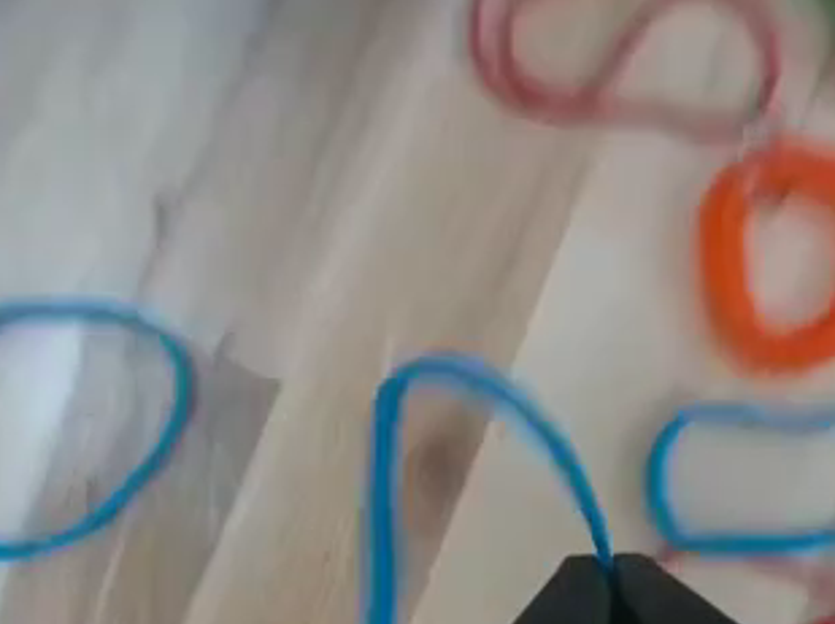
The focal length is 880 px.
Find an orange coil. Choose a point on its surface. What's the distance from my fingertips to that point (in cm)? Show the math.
Where the fingertips would meet: at (613, 593), depth ~ 11.0 cm
Orange coil: at (787, 171), depth ~ 20.8 cm
Forward = object depth - fingertip depth = 20.8 - 11.0 = 9.8 cm
Right of the fingertips ~ 5.1 cm
Down from the fingertips ~ -8.3 cm
Distance = sqrt(forward**2 + right**2 + down**2) = sqrt(9.8**2 + 5.1**2 + (-8.3)**2) = 13.8 cm
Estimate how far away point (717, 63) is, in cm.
20.5
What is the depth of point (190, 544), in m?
0.176
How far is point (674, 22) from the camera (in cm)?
20.3
